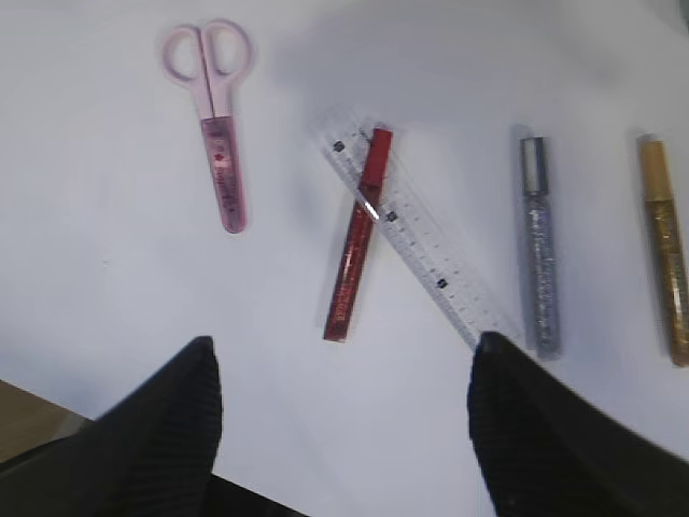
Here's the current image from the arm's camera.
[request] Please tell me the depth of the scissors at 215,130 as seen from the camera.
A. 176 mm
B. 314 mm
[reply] B. 314 mm
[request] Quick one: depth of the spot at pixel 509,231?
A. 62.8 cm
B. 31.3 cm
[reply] B. 31.3 cm
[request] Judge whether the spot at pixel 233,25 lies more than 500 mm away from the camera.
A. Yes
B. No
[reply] B. No
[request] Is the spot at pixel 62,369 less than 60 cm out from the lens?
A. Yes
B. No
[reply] A. Yes
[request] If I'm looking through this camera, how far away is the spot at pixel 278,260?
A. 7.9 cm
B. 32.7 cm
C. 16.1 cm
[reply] B. 32.7 cm
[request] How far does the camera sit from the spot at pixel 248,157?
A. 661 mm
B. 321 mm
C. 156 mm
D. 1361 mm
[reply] B. 321 mm
